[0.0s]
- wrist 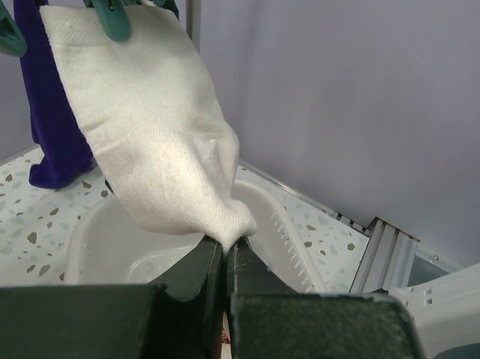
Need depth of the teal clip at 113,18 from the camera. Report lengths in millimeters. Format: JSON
{"result_mm": 144}

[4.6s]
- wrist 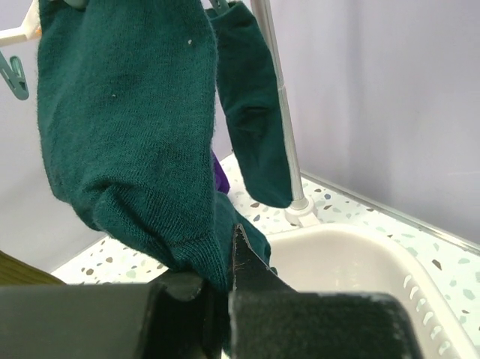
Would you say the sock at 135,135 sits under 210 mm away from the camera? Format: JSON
{"result": true}

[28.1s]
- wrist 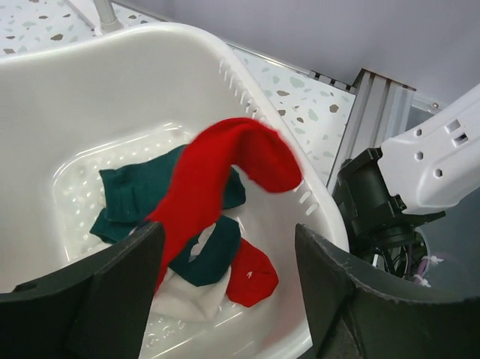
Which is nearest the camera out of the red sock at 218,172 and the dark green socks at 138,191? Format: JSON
{"result": "red sock"}

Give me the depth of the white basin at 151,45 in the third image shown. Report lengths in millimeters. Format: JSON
{"result_mm": 326}

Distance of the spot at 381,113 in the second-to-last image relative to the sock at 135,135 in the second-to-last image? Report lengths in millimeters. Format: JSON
{"result_mm": 464}

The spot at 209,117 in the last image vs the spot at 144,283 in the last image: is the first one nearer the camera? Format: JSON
{"result": false}

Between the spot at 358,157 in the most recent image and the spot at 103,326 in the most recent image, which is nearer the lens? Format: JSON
{"result": "spot at 103,326 in the most recent image"}

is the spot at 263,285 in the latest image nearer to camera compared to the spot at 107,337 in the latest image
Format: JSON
{"result": false}

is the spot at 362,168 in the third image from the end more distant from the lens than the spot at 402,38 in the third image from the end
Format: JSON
{"result": true}

